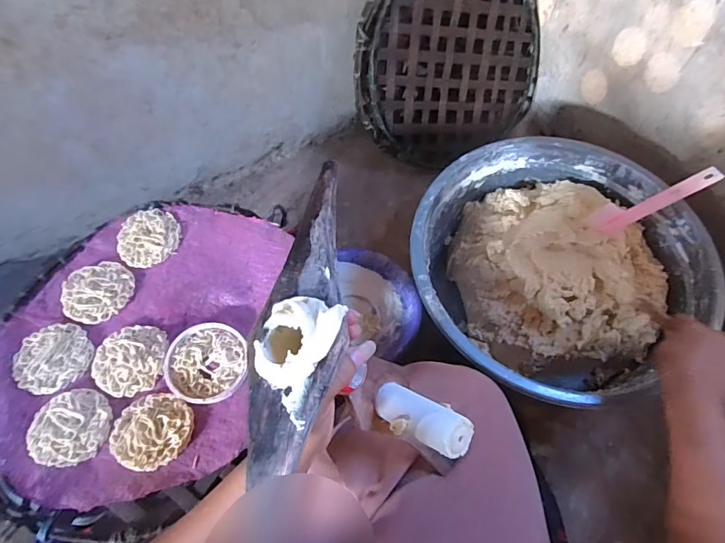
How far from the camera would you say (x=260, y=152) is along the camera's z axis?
85.4 centimetres

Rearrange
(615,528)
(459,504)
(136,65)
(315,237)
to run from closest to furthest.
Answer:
(315,237), (459,504), (615,528), (136,65)

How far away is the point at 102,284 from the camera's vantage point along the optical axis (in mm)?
548

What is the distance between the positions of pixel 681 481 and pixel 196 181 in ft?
2.702

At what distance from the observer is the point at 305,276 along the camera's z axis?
30.6 centimetres

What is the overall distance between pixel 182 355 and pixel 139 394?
0.057 meters

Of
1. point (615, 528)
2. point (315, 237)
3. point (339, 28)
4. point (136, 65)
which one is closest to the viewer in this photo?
point (315, 237)

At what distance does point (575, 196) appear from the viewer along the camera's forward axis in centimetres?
68.2

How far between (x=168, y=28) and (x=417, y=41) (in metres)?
0.384

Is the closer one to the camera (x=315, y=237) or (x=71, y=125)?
(x=315, y=237)

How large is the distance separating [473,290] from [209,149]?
51.6 centimetres

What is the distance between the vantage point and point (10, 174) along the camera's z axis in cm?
68.6

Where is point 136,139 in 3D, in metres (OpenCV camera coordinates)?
(-0.359, -0.209, 0.744)

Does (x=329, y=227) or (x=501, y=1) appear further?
(x=501, y=1)

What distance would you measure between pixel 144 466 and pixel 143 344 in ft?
0.421

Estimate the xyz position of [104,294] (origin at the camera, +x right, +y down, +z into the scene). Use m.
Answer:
(-0.297, 0.027, 0.540)

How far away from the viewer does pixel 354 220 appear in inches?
33.72

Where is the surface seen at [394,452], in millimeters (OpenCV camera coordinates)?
(34, 193, 479)

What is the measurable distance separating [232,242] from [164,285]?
94 millimetres

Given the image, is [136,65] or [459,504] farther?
[136,65]

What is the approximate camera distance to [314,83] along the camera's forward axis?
0.811 m

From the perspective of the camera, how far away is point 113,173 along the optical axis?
770 millimetres

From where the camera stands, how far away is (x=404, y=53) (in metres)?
0.771
